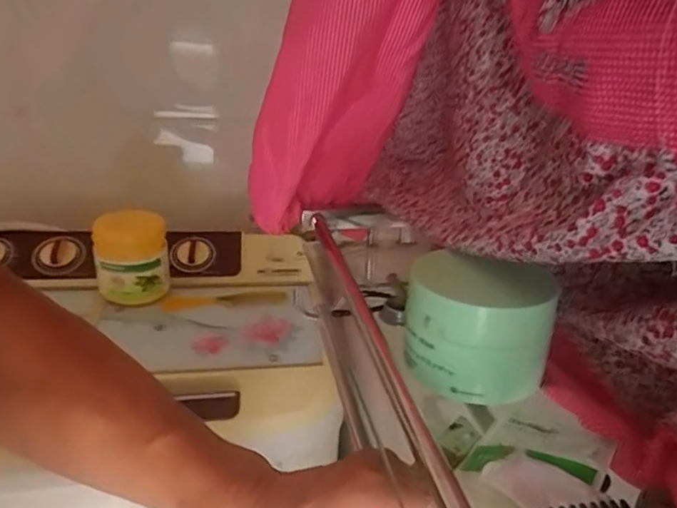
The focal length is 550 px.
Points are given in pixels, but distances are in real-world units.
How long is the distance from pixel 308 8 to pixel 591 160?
0.803ft

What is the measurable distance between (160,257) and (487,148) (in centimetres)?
70.7

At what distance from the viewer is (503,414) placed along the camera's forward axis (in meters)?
0.298

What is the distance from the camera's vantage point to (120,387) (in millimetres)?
354

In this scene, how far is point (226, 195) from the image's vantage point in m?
1.493

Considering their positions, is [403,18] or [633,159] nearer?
[633,159]

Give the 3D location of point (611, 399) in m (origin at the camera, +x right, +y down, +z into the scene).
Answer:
(0.150, 0.080, 0.294)

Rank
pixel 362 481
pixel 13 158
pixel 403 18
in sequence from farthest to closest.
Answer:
pixel 13 158 → pixel 403 18 → pixel 362 481

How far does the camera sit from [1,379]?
352 millimetres

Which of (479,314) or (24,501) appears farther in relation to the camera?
(24,501)

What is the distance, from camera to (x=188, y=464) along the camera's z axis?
311 mm

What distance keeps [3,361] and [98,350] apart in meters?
0.052

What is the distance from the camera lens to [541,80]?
25.9 cm

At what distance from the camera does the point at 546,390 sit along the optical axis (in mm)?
320

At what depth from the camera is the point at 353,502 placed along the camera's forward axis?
259mm

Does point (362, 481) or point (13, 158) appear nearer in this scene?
point (362, 481)

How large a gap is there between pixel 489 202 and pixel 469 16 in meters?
0.142

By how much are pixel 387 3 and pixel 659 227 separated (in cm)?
26.2

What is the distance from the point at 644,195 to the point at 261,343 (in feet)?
2.321

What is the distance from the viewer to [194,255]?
1056mm

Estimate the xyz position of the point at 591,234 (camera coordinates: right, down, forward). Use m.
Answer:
(0.105, -0.008, 0.222)

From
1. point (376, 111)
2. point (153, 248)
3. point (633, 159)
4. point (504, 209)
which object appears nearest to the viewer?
point (633, 159)

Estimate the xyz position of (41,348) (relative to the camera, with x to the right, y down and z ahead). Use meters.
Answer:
(-0.188, 0.060, 0.365)
